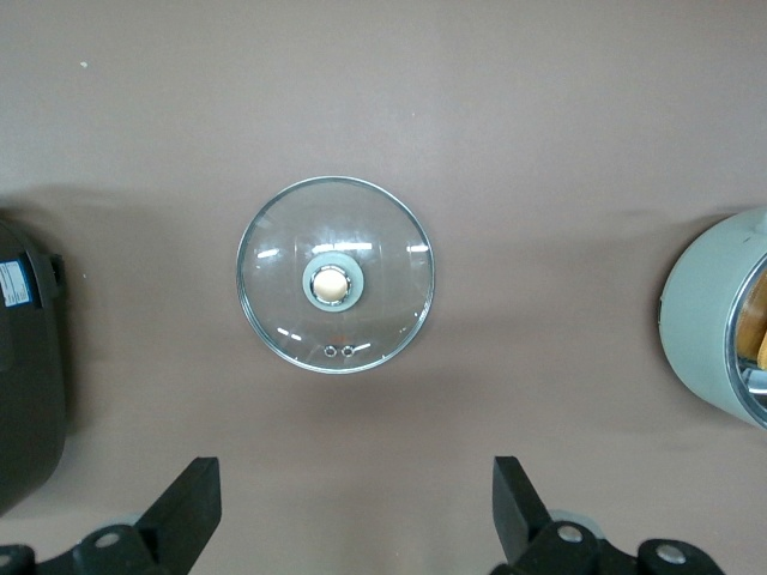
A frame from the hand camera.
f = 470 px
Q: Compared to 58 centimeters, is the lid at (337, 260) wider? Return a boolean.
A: False
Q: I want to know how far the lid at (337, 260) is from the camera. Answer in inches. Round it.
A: 21 inches
